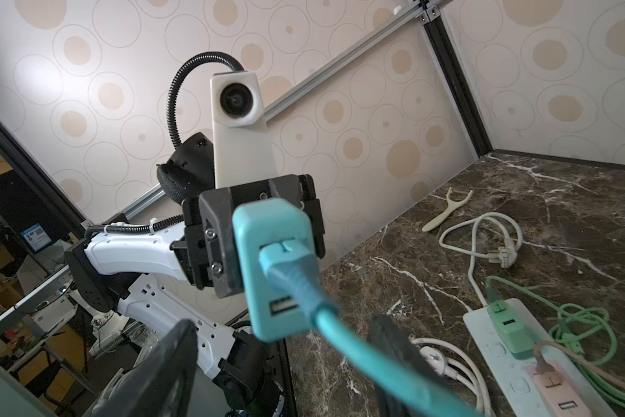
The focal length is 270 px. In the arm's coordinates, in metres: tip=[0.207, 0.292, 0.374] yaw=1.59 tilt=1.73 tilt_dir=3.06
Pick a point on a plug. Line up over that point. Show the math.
Plug: pixel (563, 401)
Where the gripper would land: (281, 329)
Gap right in the image ≈ 0.129 m
Gap up in the image ≈ 0.102 m, after correcting for the viewing angle (in raw pixels, the point is below the landing spot)
Image right, in the arm's axes = (cos(yaw), sin(yaw)) = (cos(1.59), sin(1.59)) = (-0.019, 1.000)
Image up, in the arm's axes = (-sin(yaw), cos(yaw)) = (-1.000, -0.019)
Move = gap right × image right + gap up × image up = 0.129 × (-0.019, 1.000) + 0.102 × (-1.000, -0.019) = (-0.104, 0.127) m
New position = tip + move = (0.207, 0.292) + (-0.104, 0.127) = (0.103, 0.419) m
Distance to move = √((-0.104)² + 0.127²) = 0.164 m
Lined up already (within 0.02 m)? 0.164 ≥ 0.02, so no
